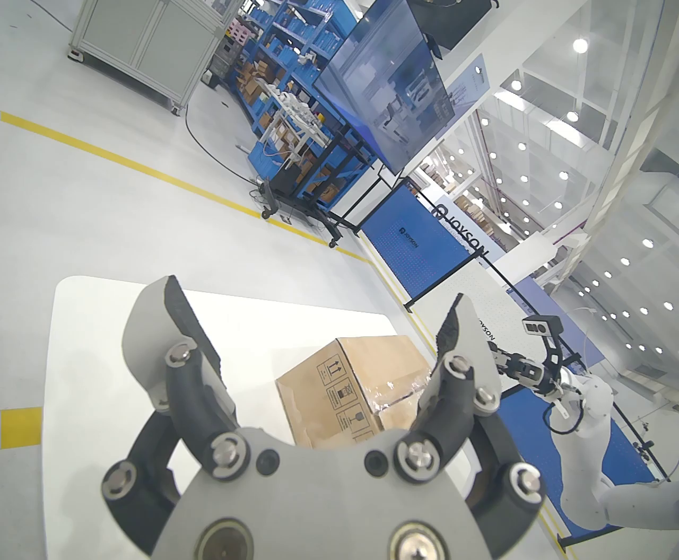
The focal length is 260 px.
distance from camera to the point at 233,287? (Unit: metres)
The photo places the point at 233,287 at a depth of 1.49m.
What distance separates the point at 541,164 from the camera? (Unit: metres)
Relative to the camera, the point at 541,164 sits at a depth of 4.78m.
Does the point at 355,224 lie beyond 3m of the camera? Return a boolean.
True
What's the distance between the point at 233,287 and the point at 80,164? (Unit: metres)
A string stretched from the point at 233,287 to the point at 80,164 would measure 1.04m.
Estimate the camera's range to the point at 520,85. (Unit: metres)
The scene depth at the point at 520,85 is 4.03m.
